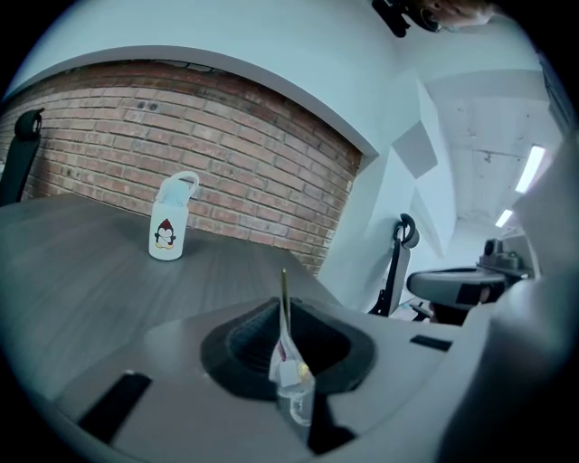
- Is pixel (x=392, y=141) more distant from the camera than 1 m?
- No
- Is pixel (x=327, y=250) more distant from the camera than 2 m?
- No
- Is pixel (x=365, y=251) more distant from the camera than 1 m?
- No
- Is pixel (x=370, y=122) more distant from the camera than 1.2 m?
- No
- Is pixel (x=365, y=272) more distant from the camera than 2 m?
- No
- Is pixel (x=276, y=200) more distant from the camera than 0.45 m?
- Yes
